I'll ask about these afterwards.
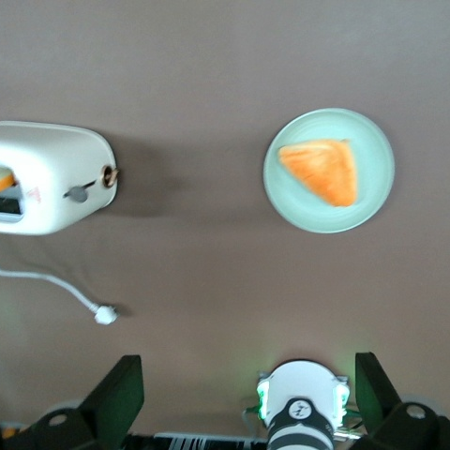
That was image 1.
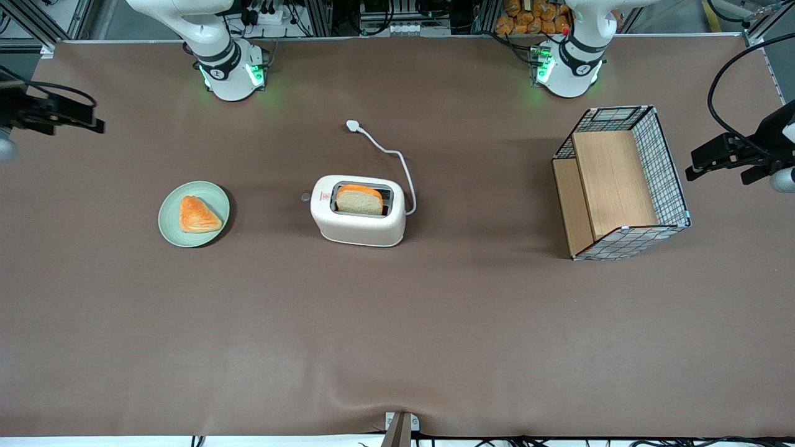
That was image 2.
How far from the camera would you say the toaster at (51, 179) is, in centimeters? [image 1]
The depth of the toaster at (51, 179) is 47.2 cm.
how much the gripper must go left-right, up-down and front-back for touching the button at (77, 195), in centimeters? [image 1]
To land the fingertips on the button at (77, 195), translate the gripper 26.3 cm to the left, 5.1 cm up and 34.5 cm forward.
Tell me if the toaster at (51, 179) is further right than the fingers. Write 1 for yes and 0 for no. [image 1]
0
